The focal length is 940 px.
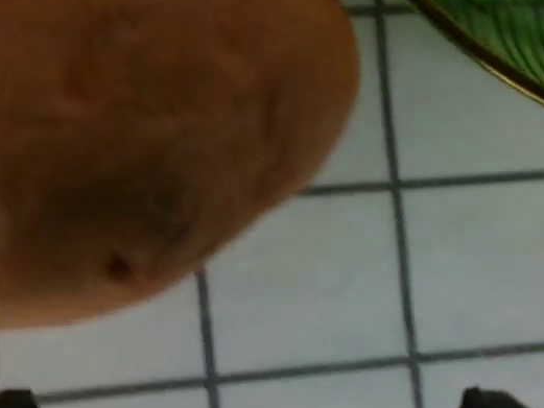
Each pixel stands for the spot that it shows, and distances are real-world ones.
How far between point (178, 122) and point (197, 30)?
0.02m

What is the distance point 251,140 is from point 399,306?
7.8cm

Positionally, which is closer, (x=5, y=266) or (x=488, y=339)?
(x=5, y=266)

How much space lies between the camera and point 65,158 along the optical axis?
152 mm

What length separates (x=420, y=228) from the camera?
0.731ft

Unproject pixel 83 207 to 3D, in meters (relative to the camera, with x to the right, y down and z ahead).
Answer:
(-0.031, 0.001, 0.152)

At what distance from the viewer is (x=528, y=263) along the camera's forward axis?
0.23 m

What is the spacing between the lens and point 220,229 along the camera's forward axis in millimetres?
161

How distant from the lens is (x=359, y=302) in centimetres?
21.9

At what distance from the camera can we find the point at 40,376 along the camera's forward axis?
0.662 ft

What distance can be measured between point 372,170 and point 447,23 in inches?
1.72

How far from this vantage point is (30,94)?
0.15 meters

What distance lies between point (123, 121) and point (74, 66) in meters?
0.01

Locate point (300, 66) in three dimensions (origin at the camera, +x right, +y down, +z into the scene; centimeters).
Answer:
(0.5, -2.4, 16.3)

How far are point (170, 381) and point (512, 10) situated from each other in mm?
115

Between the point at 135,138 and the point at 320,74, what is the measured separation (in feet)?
0.12

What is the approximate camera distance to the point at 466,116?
0.23 m

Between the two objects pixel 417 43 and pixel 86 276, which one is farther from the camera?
pixel 417 43

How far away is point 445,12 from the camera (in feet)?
0.62

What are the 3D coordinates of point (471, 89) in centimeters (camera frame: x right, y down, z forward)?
(4.7, -2.7, 22.7)

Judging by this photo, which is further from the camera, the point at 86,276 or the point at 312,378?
the point at 312,378
